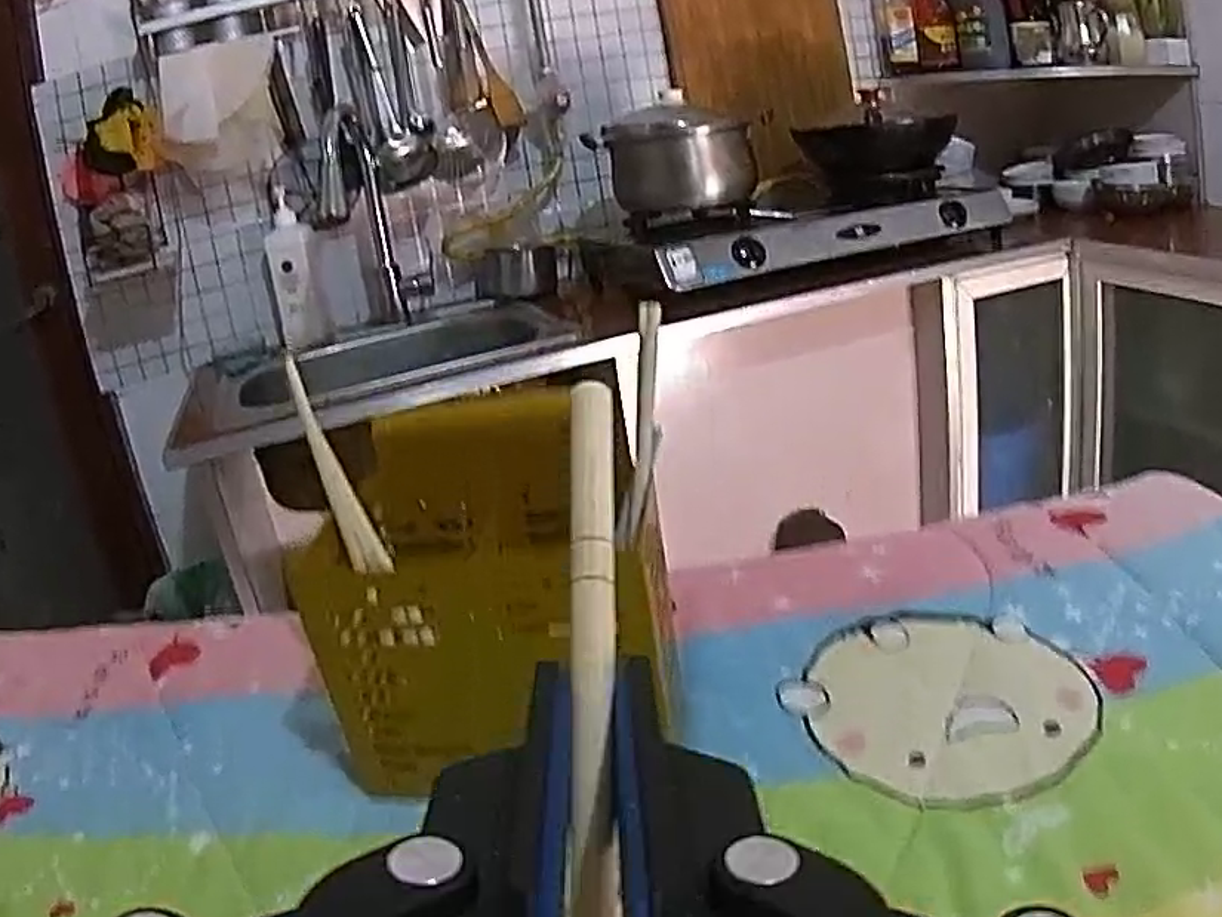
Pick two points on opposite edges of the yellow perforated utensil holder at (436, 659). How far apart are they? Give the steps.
Real size: about 17.9 cm
Edge pixels: (428, 408), (428, 790)
Size in pixels = 790 - 408 = 382 px
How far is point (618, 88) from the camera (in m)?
1.716
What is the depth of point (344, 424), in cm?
112.6
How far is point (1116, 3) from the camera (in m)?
1.585
